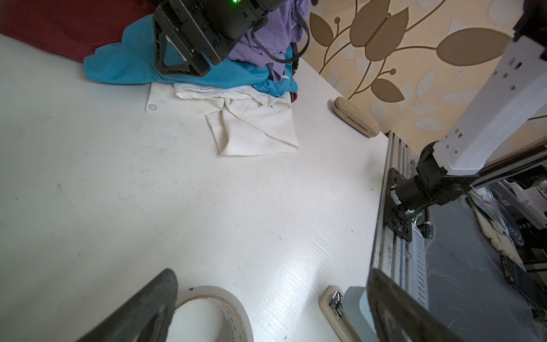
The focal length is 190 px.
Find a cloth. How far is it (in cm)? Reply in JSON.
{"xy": [249, 118], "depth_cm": 35.4}
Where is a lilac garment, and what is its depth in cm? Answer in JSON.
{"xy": [282, 32], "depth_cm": 38.5}
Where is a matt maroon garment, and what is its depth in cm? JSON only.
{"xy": [67, 27], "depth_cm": 26.4}
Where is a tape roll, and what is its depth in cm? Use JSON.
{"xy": [209, 317], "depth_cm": 19.8}
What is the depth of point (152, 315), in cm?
7.6
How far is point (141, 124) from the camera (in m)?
0.27
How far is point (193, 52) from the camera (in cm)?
22.5
